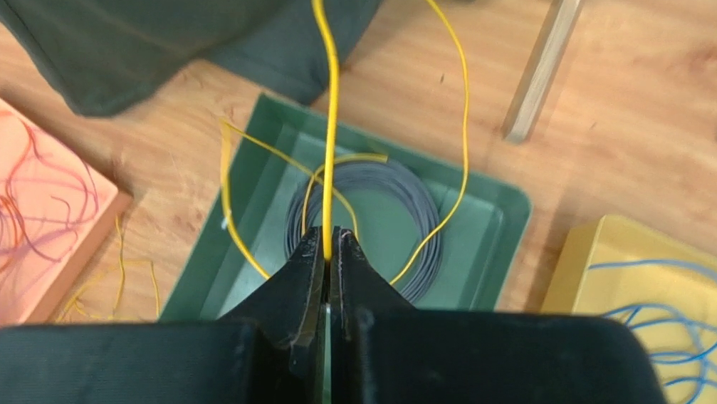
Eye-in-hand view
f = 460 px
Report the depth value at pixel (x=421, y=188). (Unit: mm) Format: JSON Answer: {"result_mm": 350}
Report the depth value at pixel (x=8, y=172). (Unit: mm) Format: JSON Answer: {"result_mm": 384}
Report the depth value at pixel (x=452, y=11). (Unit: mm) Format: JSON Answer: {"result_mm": 387}
